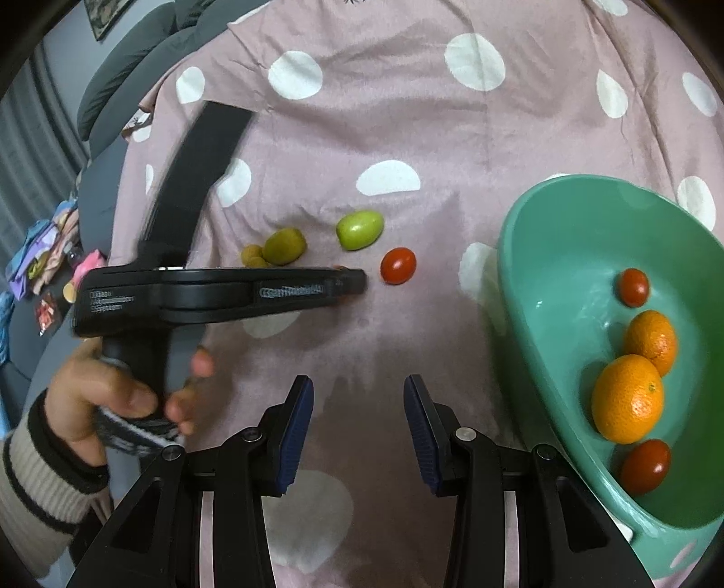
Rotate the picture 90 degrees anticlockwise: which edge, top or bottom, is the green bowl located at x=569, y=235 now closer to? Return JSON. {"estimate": "top"}
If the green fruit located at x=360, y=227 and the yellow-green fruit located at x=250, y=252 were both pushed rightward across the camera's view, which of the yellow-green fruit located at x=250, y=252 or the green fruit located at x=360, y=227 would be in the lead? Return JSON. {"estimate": "the green fruit"}
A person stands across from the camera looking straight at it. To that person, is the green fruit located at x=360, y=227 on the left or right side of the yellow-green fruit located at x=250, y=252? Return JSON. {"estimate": "left"}
